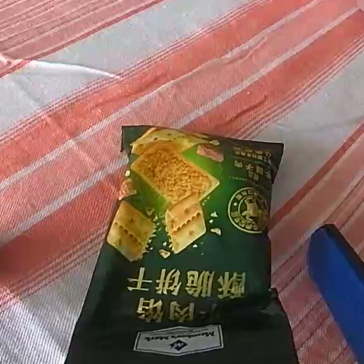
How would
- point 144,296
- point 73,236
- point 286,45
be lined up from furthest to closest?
point 286,45, point 73,236, point 144,296

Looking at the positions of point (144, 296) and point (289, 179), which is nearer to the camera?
point (144, 296)

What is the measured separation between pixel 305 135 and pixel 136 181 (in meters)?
0.07

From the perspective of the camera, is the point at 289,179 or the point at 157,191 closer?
the point at 157,191

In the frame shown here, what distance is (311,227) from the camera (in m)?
0.12

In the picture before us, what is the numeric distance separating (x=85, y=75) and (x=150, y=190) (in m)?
0.06

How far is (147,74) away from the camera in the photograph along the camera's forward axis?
0.15 m

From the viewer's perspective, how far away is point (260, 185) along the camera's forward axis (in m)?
0.11

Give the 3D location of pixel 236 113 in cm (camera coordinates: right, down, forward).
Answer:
(2.0, -2.5, 14.1)

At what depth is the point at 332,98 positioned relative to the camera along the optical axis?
149 millimetres

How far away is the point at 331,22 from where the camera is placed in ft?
0.57

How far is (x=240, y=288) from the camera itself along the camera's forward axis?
9.4 centimetres

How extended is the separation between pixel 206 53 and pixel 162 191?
0.07 metres

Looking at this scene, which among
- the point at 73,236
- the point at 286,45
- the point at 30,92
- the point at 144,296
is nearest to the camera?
the point at 144,296

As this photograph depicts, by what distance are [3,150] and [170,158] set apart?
0.06m

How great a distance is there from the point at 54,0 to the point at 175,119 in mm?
91

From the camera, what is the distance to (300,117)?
0.14 m

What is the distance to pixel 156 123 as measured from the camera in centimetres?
13.6

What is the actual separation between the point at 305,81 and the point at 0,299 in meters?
0.14

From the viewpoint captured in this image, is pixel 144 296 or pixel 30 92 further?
pixel 30 92

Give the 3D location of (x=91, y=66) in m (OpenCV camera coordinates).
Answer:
(-0.036, -0.046, 0.146)

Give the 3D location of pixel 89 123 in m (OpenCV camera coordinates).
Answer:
(-0.033, -0.020, 0.133)

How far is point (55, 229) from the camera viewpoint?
0.375ft
